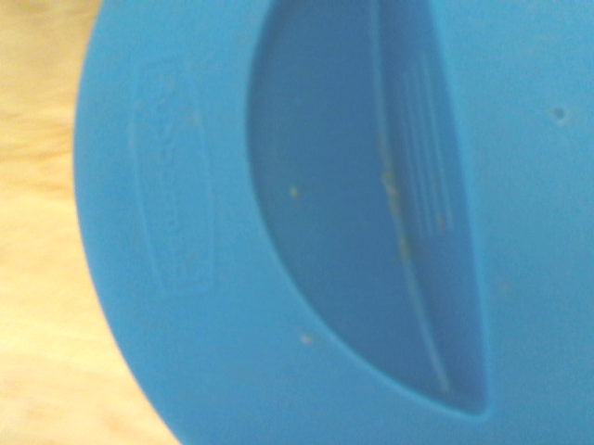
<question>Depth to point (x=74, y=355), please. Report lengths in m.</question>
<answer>0.374 m</answer>
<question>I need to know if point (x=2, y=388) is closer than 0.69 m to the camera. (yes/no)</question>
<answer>yes</answer>
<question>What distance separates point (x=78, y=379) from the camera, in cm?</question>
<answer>37.3 cm</answer>
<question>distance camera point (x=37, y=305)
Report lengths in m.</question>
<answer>0.375 m</answer>
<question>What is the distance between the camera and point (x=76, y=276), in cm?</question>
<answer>37.8 cm</answer>
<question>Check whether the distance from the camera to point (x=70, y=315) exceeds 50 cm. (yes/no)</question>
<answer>no</answer>
